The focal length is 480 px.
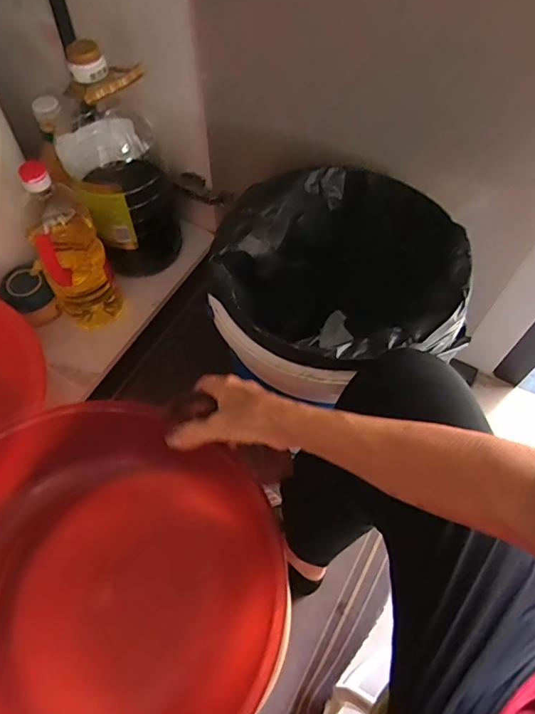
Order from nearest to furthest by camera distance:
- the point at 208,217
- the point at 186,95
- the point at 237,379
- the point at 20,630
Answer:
the point at 237,379 < the point at 20,630 < the point at 186,95 < the point at 208,217

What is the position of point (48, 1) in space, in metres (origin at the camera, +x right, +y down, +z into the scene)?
(-0.310, -0.501, 0.701)

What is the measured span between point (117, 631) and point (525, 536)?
1.665ft

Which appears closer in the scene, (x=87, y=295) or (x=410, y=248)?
(x=410, y=248)

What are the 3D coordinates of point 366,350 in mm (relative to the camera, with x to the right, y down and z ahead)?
(98, -6, 482)

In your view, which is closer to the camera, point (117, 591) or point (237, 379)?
point (237, 379)

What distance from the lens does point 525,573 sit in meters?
0.405

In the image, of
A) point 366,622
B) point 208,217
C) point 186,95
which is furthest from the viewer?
point 208,217

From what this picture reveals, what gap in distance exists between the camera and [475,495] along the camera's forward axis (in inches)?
12.97

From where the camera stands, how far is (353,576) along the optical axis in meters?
0.690

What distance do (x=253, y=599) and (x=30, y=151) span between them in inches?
32.63

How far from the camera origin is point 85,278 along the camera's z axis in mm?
746

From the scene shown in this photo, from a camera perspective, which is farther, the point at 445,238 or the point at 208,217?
the point at 208,217

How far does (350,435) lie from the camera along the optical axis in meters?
0.372

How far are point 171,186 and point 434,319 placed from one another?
531mm

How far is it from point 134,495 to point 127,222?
413 mm

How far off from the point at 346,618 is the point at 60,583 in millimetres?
382

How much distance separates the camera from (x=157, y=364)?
3.109 ft

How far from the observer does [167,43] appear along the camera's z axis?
672 millimetres

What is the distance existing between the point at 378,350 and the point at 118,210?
477mm

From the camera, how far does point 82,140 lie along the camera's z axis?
2.252 ft

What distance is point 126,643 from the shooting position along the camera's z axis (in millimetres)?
588

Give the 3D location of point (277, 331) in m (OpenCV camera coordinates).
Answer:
(0.016, -0.042, 0.815)
